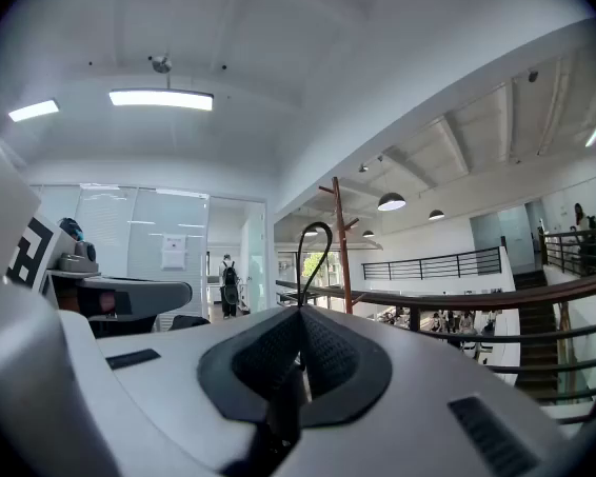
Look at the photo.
Is the camera more than 900 centimetres away from pixel (x=396, y=181)? Reply YES or NO.
NO

Estimate how far from the lens pixel (x=405, y=276) is. (Unit: cm) Round it. Don't use digits.
Five hundred forty-four centimetres

Would you say pixel (x=251, y=164) sits under 100 centimetres away from the camera? Reply YES or NO.
NO

Which one is more distant from the lens: pixel (x=354, y=211) or pixel (x=271, y=300)?
Pixel (x=354, y=211)

Which is more close to camera, pixel (x=440, y=171) or pixel (x=167, y=183)?
Pixel (x=167, y=183)

